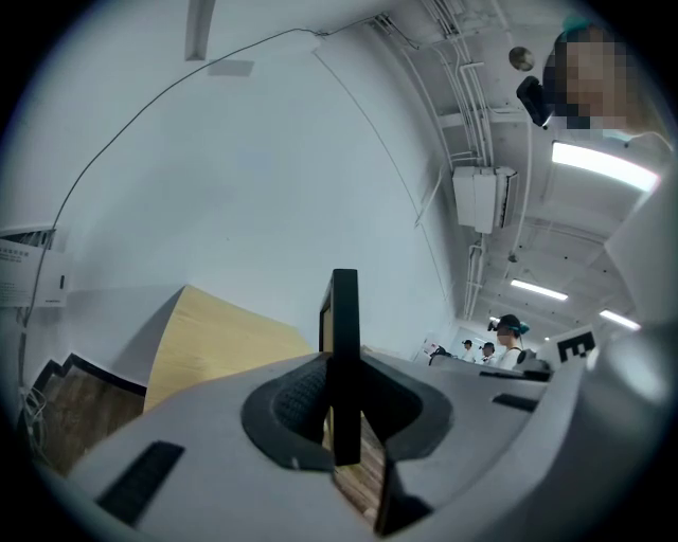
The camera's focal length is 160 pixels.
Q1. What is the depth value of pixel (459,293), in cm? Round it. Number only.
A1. 391

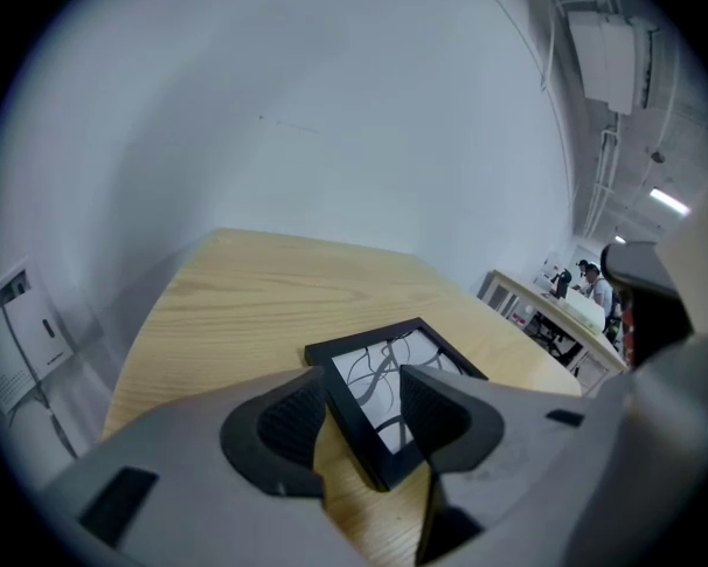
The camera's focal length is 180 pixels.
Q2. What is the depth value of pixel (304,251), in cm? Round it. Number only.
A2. 33

